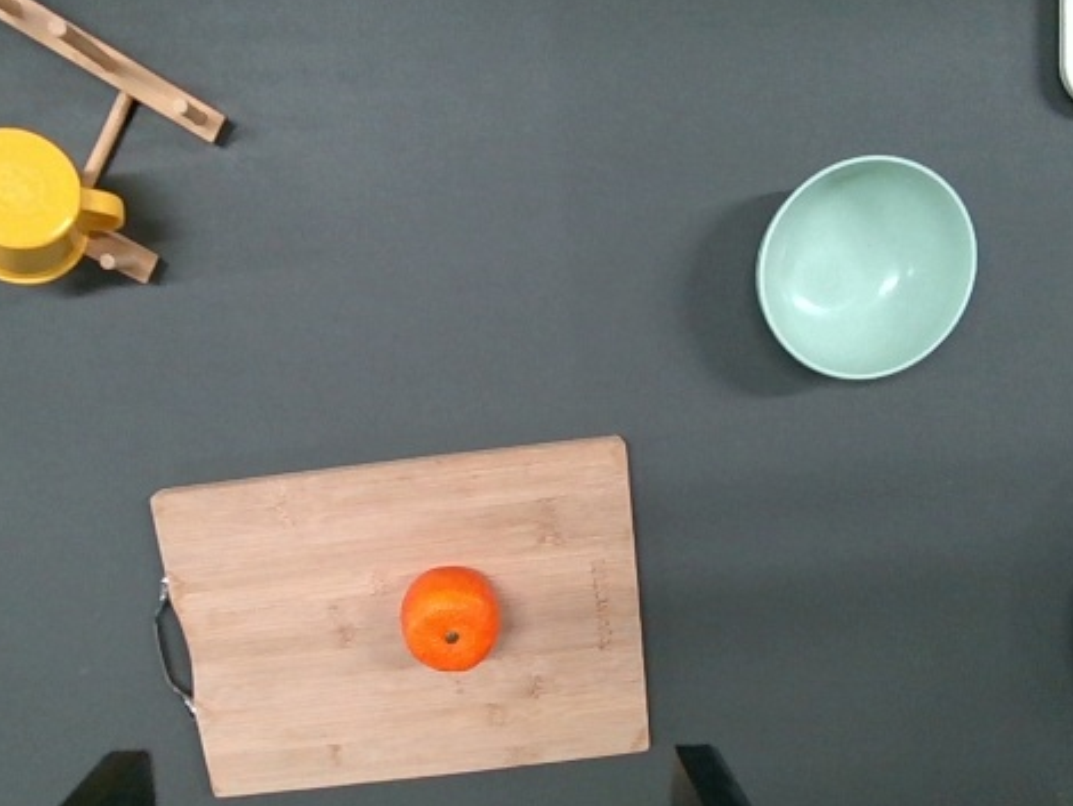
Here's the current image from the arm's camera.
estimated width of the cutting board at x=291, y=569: 325 mm
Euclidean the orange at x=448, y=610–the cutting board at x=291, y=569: 127 mm
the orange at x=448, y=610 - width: 64 mm
